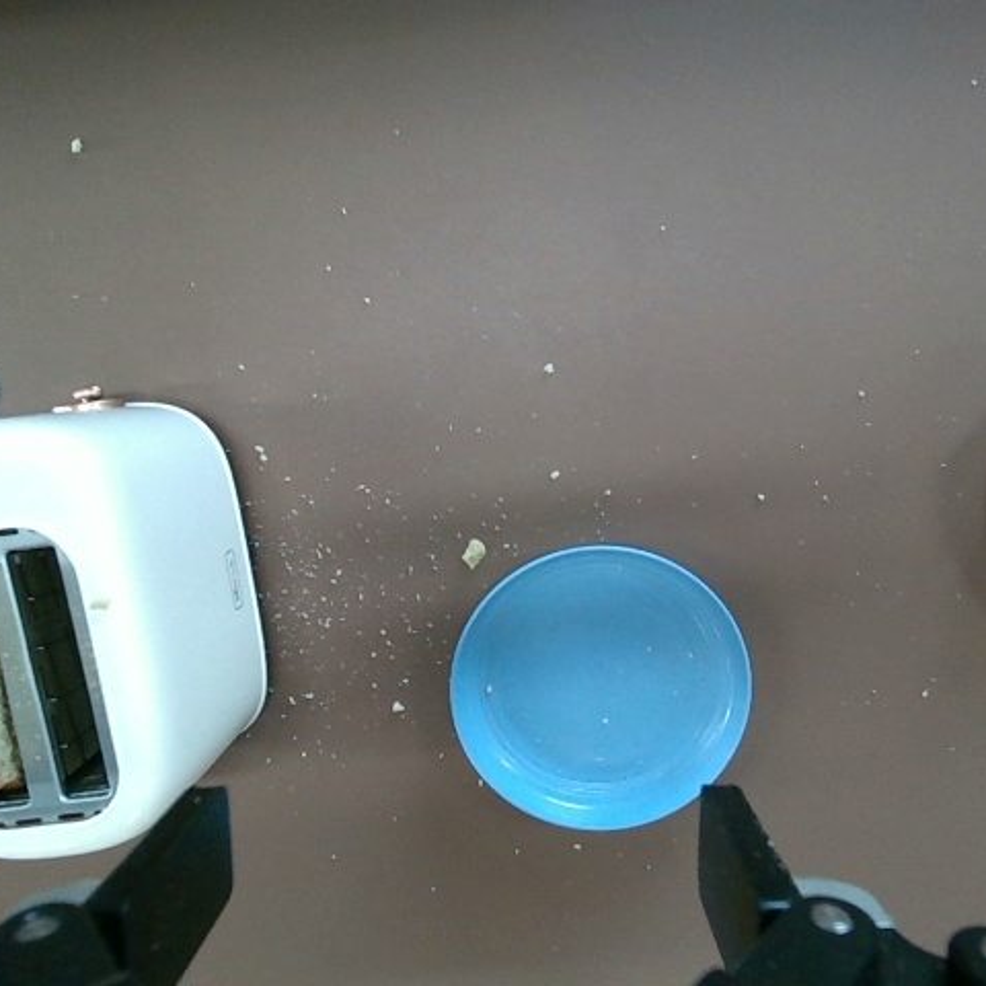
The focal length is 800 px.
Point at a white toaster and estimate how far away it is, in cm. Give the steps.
Pixel: (122, 555)
Edge pixels: (23, 417), (122, 843)
Size in the image = √((122 − 23)² + (843 − 417)²) = 437 px
Physical size ≈ 21.7 cm
Depth = focal length × physical size / size in the image = 800 × 21.7 / 437 = 39.7 cm
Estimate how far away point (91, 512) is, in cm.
37.4
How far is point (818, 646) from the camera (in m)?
0.542
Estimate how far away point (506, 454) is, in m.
0.526
